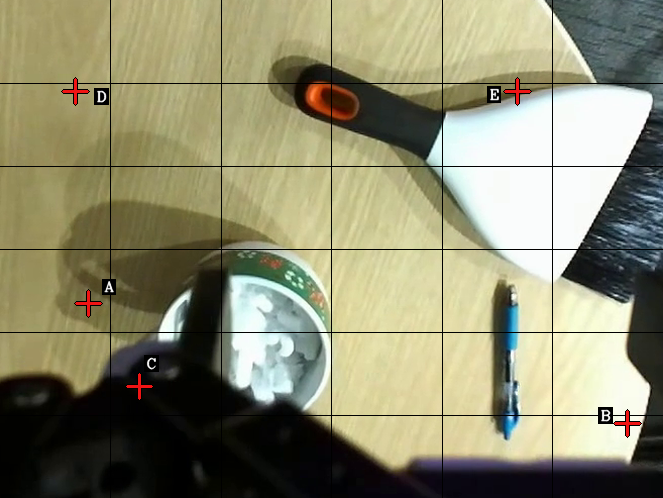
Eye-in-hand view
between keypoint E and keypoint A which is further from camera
keypoint A
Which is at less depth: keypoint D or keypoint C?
keypoint C
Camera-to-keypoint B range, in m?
approximately 0.625 m
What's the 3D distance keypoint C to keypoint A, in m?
approximately 0.508 m
